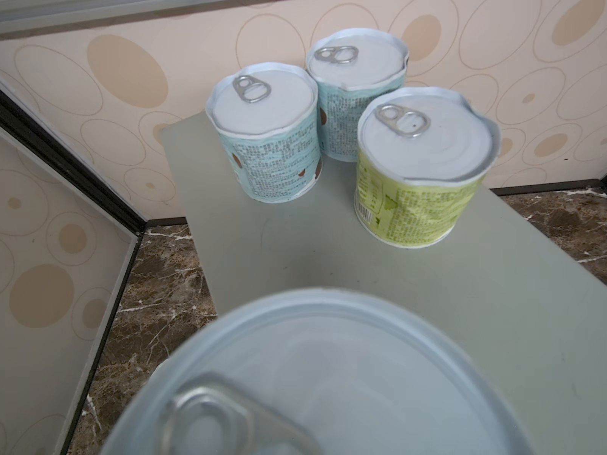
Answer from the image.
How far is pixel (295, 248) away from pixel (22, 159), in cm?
around 58.7 cm
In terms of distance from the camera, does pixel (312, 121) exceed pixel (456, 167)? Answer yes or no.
yes
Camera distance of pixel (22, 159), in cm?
around 47.9 cm
